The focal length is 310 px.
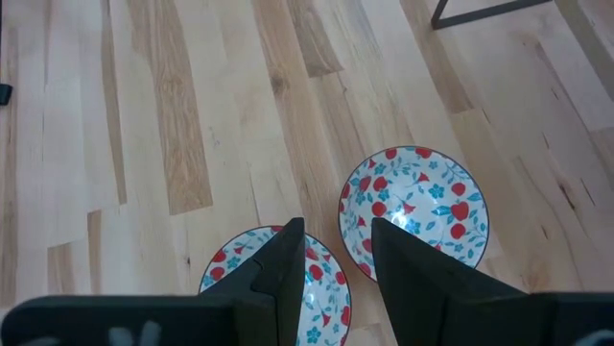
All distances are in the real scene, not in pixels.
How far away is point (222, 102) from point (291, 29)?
0.122 metres

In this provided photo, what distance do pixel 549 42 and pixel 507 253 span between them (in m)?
0.245

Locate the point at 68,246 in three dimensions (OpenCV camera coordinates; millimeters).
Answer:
(-247, 72, 317)

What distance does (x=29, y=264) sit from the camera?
314mm

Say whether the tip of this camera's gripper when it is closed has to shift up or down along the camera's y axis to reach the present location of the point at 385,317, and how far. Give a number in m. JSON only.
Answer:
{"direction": "down", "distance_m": 0.110}

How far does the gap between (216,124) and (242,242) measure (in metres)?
0.148

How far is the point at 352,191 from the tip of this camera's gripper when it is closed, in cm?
16.4

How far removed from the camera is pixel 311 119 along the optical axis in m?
0.340

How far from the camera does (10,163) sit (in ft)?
1.134

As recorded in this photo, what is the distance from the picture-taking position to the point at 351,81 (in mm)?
350

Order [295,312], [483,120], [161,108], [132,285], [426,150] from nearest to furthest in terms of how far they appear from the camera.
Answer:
[295,312], [426,150], [132,285], [483,120], [161,108]

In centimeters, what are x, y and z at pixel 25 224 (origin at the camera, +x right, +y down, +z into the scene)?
(-30.0, 5.1, 32.6)

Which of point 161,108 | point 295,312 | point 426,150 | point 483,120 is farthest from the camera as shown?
point 161,108

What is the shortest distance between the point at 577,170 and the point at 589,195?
0.026 m

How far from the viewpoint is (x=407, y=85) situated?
345mm

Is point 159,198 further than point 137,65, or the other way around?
point 137,65

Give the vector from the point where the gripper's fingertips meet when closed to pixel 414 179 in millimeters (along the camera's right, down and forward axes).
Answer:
(89, -16, 184)

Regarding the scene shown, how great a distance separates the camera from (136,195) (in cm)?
32.8

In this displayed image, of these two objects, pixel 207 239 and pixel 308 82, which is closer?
pixel 207 239

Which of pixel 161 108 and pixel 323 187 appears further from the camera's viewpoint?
pixel 161 108

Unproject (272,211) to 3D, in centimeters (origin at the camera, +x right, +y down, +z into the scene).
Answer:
(-3.7, 3.6, 31.6)

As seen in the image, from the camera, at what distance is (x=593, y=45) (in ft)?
1.131

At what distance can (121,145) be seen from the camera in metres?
0.344

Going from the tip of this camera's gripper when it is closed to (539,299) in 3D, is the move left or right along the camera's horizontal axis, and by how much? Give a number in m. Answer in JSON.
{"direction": "right", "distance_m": 0.018}

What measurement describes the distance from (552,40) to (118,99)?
50.1 cm

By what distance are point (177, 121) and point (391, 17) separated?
0.909ft

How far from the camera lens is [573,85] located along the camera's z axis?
13.13 inches
